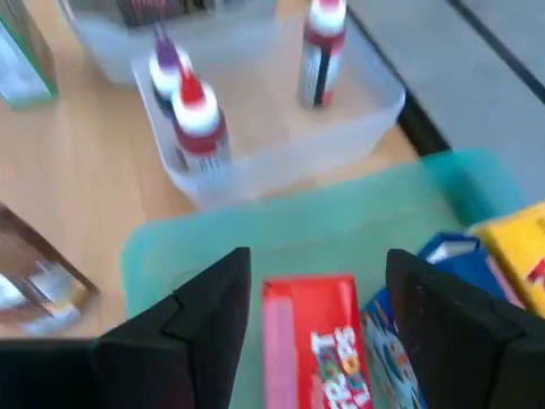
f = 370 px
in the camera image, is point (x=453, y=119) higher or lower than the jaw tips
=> higher
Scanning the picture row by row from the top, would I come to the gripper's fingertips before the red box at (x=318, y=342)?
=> yes
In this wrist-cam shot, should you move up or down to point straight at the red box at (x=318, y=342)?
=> down
